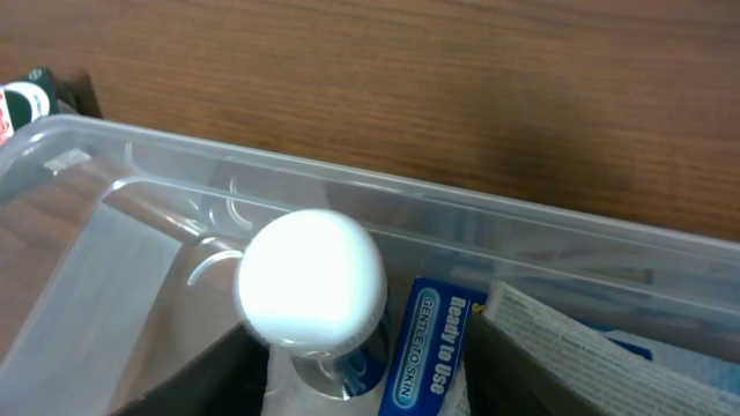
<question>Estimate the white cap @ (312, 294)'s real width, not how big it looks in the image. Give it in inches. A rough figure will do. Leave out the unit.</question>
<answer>1</answer>
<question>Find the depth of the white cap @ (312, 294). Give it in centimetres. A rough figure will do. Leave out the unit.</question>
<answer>7</answer>
